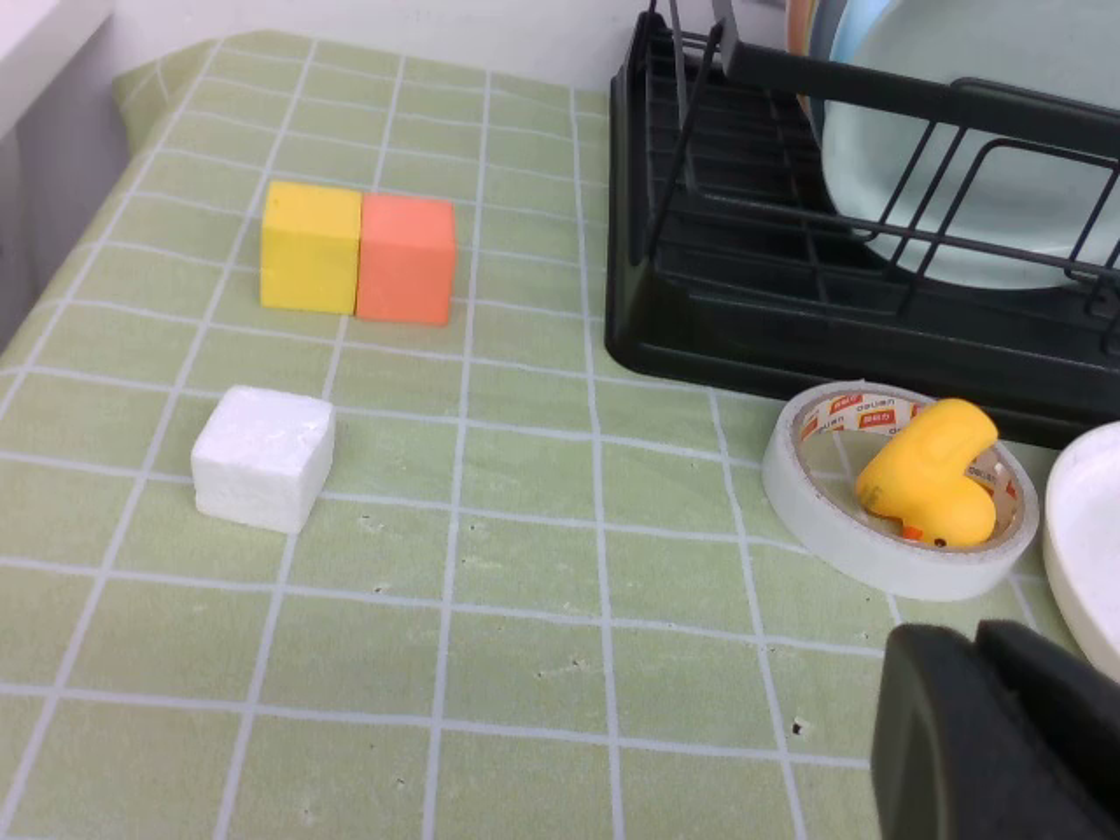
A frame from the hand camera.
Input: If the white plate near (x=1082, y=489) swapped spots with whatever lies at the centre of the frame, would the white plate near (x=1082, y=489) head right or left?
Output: left
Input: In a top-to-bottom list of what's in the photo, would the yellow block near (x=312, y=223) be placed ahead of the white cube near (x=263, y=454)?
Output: yes
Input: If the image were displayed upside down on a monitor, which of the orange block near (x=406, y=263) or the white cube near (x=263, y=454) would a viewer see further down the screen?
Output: the orange block
